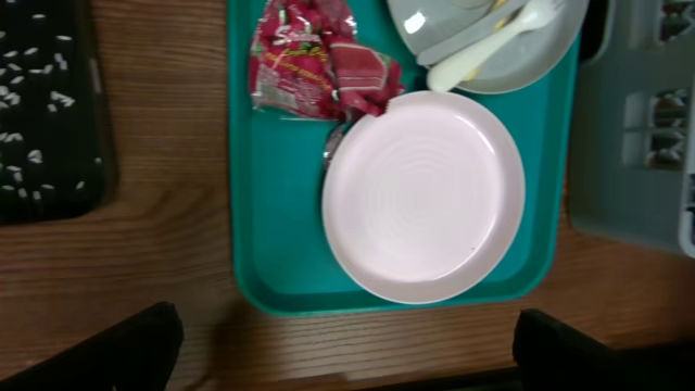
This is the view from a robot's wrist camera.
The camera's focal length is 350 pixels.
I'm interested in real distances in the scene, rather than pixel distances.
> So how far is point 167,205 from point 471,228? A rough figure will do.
about 27 cm
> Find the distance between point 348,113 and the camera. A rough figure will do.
about 27 cm
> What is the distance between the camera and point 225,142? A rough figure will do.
about 28 cm
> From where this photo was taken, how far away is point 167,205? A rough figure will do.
about 28 cm
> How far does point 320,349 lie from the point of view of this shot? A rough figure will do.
about 33 cm
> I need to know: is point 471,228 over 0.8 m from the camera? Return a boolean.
false
